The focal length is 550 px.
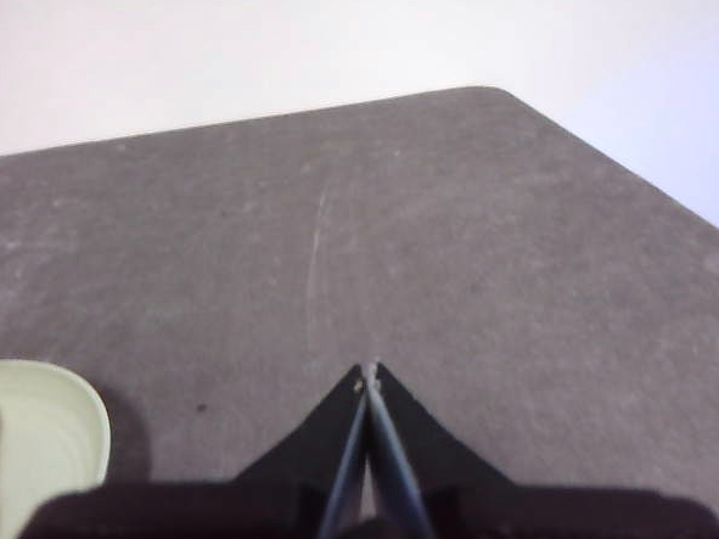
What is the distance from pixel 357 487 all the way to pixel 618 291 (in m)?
0.301

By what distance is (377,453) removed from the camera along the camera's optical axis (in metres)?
0.107

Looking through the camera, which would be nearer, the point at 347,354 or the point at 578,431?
the point at 578,431

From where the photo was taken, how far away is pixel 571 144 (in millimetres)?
572

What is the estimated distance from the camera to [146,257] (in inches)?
17.99

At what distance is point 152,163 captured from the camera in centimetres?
64.2

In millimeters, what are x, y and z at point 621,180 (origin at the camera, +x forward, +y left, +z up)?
(492, -235, 80)

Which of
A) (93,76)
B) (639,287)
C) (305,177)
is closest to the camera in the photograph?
(639,287)

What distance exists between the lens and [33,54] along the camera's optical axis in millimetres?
671

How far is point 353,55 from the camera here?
29.09 inches

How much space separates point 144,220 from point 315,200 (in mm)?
160

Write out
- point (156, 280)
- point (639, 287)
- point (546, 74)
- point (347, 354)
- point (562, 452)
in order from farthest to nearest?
point (546, 74) → point (156, 280) → point (639, 287) → point (347, 354) → point (562, 452)

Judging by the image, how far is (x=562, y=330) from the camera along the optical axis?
13.03 inches

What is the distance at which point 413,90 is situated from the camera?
0.777 metres

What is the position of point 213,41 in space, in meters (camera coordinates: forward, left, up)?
(0.701, 0.184, 0.288)

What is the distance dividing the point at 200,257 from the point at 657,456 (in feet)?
1.133

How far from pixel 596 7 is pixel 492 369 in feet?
2.119

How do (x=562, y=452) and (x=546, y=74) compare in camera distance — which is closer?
(x=562, y=452)

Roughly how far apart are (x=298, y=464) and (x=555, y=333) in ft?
0.909

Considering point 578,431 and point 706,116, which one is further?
point 706,116

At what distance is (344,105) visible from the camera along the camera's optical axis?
77.1 cm

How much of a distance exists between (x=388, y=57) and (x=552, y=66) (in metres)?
0.237

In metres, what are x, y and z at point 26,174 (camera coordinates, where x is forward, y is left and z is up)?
(0.650, 0.389, 0.111)
